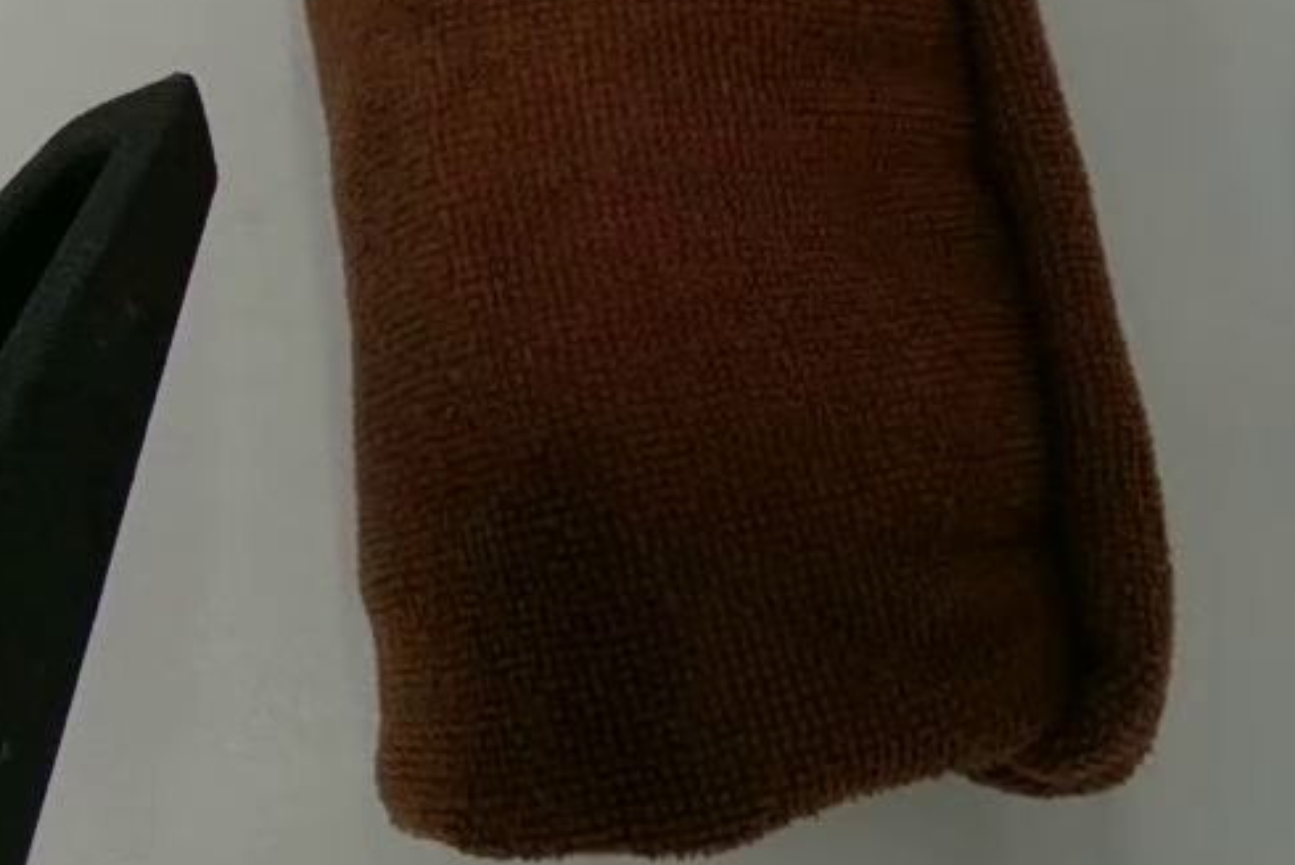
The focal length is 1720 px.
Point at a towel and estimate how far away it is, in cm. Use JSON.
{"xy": [701, 223], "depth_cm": 15.7}
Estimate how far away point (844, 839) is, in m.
0.200
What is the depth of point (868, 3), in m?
0.169
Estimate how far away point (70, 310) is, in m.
0.095
